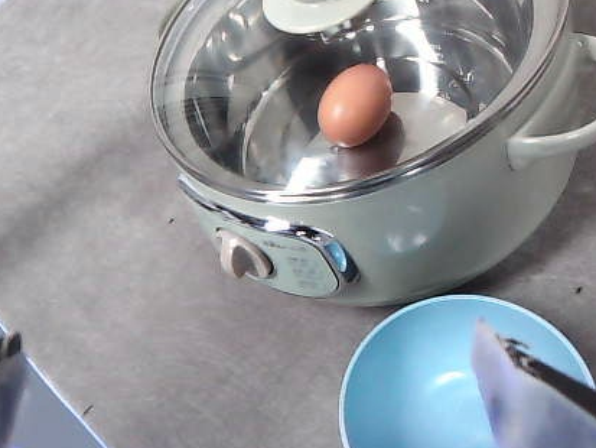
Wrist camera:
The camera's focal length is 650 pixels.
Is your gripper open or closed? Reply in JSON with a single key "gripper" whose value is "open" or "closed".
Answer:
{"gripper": "open"}
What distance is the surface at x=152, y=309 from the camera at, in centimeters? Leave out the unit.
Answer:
48.2
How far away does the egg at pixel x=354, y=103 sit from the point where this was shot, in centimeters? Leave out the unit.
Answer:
40.7
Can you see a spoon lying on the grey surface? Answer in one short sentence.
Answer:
No, there is no spoon on the grey surface.
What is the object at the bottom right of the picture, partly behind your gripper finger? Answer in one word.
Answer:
Bowl
